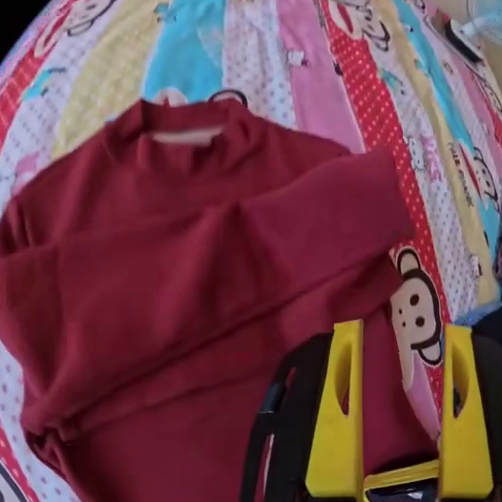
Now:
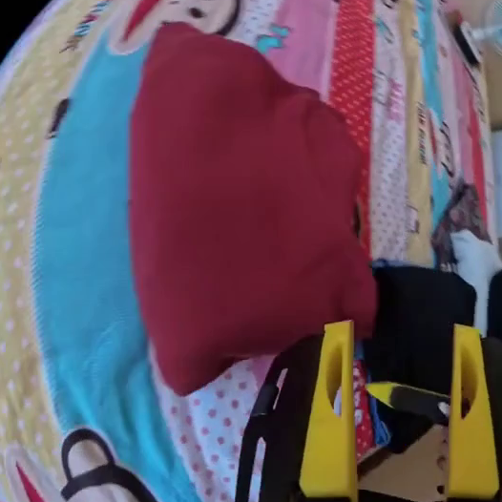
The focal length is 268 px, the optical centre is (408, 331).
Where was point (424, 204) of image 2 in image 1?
[480, 245]
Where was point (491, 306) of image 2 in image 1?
out of view
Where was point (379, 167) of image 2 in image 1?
[438, 236]
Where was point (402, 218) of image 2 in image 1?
[467, 270]
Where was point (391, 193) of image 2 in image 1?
[454, 253]
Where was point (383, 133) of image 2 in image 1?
[432, 199]
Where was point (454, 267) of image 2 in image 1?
out of view
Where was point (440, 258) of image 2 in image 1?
out of view
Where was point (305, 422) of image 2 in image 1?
on the gripper
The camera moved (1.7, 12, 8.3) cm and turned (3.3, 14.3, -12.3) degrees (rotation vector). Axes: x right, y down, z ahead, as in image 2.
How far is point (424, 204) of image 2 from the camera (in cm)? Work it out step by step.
Match in image 1: (480, 245)
Lens distortion: too large to triangulate
Depth ~ 49.6 cm
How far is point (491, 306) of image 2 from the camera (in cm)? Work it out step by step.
Match in image 1: out of view, so can't triangulate
Depth ~ 53.1 cm
